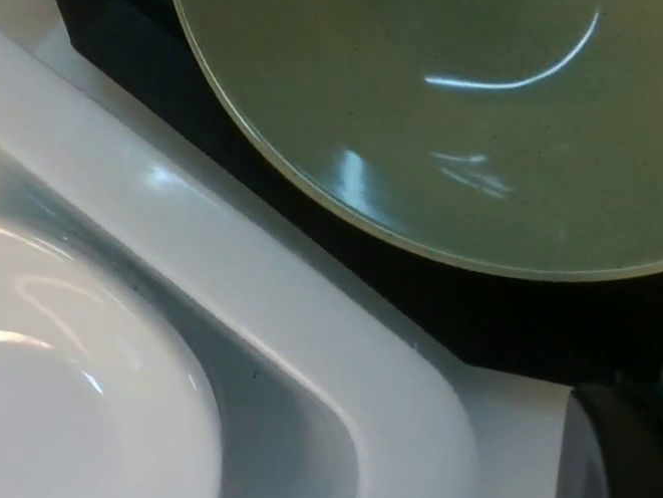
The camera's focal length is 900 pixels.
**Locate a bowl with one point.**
(x=538, y=53)

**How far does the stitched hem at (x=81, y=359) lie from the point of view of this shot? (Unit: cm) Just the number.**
No stitched hem in this image

